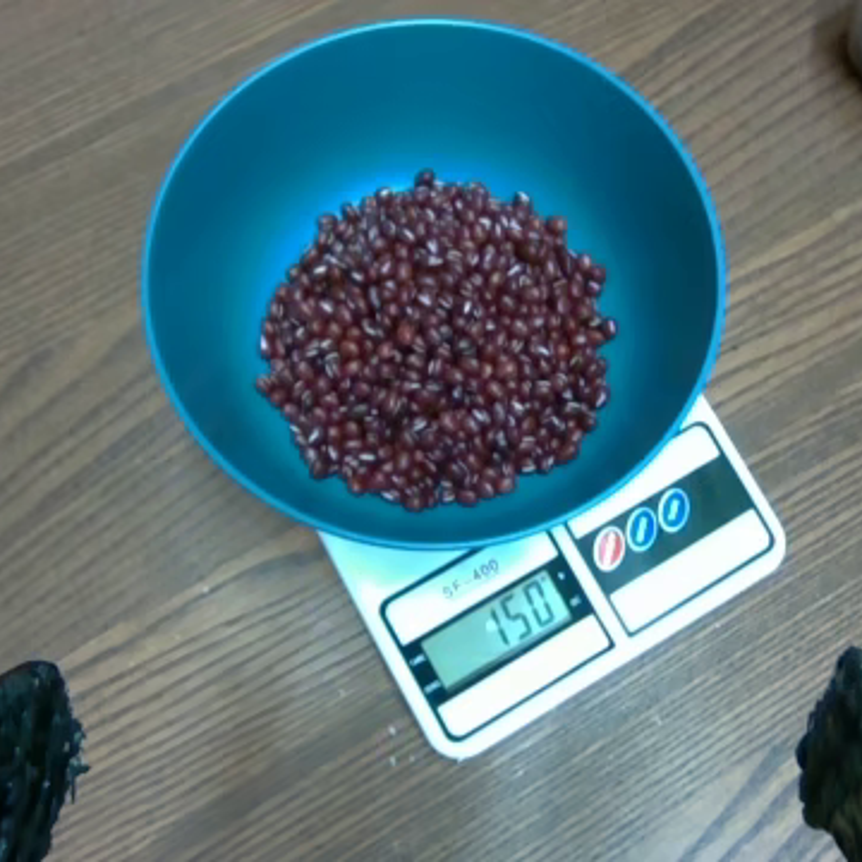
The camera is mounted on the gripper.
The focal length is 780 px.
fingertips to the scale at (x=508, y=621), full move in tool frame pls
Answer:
Right 2.0 centimeters; down 11.1 centimeters; forward 15.1 centimeters.
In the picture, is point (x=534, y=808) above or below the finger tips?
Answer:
Below.
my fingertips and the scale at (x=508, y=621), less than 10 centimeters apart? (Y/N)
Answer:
N.
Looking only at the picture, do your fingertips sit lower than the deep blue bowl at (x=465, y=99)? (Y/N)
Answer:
Y.
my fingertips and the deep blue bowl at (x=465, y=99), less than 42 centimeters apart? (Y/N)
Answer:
Y.
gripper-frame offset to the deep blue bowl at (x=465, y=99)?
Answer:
Right 0.4 centimeters; up 5.8 centimeters; forward 22.4 centimeters.
